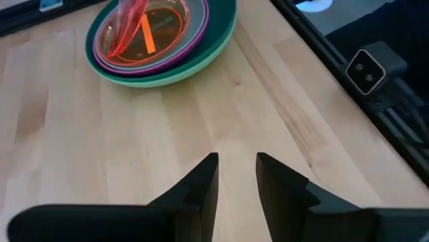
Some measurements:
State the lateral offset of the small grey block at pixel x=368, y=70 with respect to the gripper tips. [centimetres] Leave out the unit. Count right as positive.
16.4
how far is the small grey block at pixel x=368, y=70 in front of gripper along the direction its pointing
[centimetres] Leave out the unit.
15.7
